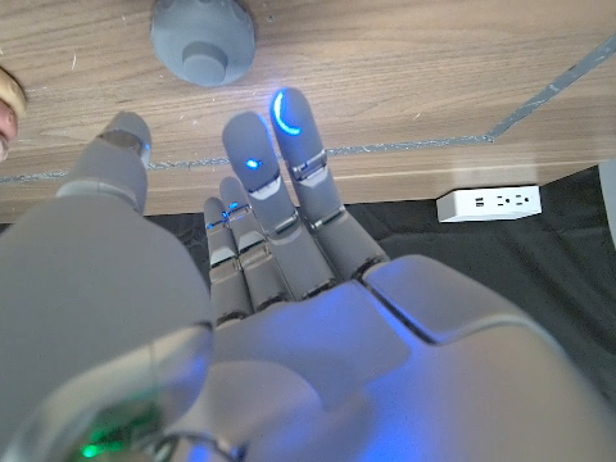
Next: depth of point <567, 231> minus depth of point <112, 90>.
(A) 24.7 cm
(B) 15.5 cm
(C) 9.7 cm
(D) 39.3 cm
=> D
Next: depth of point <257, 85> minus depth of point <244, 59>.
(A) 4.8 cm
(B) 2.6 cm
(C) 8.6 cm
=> A
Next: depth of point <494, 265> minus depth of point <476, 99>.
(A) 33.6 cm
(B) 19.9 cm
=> A
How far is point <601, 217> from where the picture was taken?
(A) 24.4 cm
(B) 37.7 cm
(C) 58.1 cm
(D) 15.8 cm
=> C
